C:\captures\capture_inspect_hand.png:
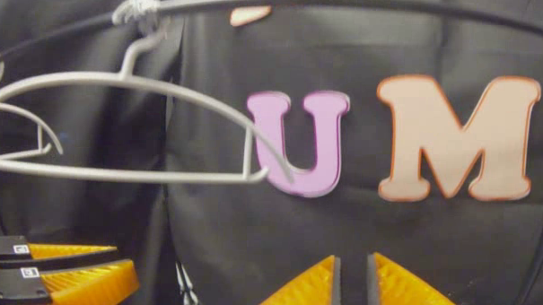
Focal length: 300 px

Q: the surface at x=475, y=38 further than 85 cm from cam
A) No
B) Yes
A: A) No
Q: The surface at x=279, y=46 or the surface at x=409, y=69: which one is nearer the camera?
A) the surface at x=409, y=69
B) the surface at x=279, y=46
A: A) the surface at x=409, y=69
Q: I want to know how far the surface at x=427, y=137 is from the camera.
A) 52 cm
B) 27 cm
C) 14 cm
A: A) 52 cm
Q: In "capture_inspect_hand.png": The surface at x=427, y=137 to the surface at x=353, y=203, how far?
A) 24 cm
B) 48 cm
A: A) 24 cm
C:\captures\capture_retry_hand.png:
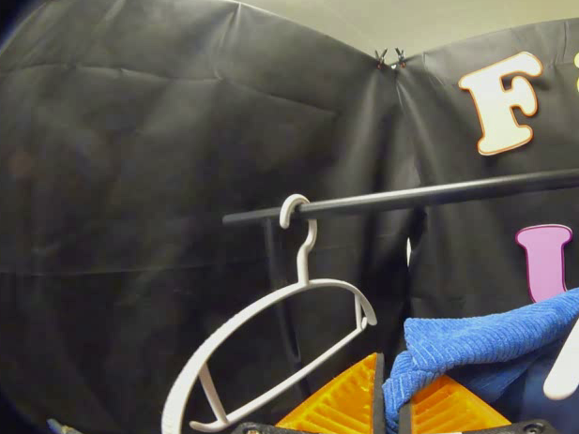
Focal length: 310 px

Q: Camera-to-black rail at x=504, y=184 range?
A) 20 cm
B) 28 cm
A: A) 20 cm
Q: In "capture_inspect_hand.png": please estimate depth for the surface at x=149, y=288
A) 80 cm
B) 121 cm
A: A) 80 cm
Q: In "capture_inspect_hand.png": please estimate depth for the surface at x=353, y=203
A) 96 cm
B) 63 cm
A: B) 63 cm
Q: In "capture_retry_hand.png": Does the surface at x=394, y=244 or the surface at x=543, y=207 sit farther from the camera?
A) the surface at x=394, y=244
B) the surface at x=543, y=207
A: A) the surface at x=394, y=244
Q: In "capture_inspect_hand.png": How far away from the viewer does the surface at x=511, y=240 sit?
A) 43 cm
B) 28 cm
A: A) 43 cm
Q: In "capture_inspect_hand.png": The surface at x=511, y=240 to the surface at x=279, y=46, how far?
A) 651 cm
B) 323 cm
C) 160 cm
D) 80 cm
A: D) 80 cm
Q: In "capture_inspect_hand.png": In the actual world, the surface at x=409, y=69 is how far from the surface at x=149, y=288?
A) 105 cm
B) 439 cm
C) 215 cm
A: A) 105 cm
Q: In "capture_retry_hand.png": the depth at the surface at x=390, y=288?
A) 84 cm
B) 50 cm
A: A) 84 cm
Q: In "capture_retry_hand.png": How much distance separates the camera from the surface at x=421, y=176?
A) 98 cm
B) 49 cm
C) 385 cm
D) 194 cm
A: A) 98 cm
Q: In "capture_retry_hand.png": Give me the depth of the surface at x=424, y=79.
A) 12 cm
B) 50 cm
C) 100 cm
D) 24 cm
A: C) 100 cm
